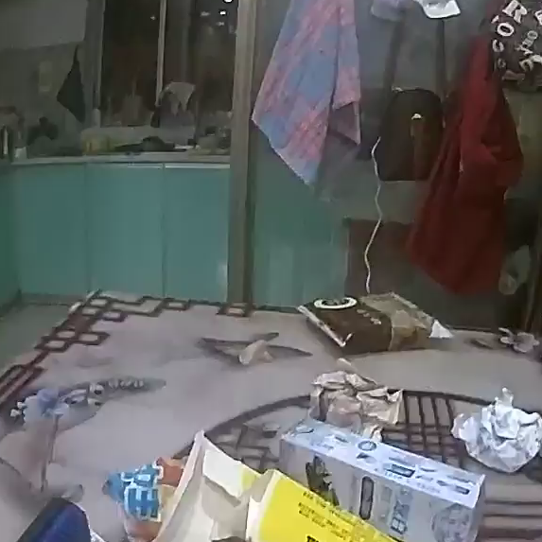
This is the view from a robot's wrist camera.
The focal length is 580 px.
Q: Assuming the flattened yellow box at 335,541 stays put, should the brown snack bag at 373,323 be carried down or up in the picture to reach it?
A: down
Q: Toward the brown snack bag at 373,323: must the foil ball shift left or right in the frame?
A: left
Q: quick one: does the flattened yellow box at 335,541 move right or left to get to the foil ball?
A: right
Q: Depth from the camera, the blue-white box at 382,484 as reference: is the brown snack bag at 373,323 closer or farther?
A: farther
Q: Destination is the brown snack bag at 373,323. Moving the foil ball there: closer to the camera or farther from the camera?
A: farther
Q: The foil ball is fixed in place; which horizontal direction should the blue-white box at 382,484 be shifted to reach it?
A: right
Q: Does the foil ball measure under 3cm across? (yes/no)
A: no
Q: To get to the brown snack bag at 373,323, which way along the depth axis does the flattened yellow box at 335,541 move, closer to the camera or farther from it?
A: farther
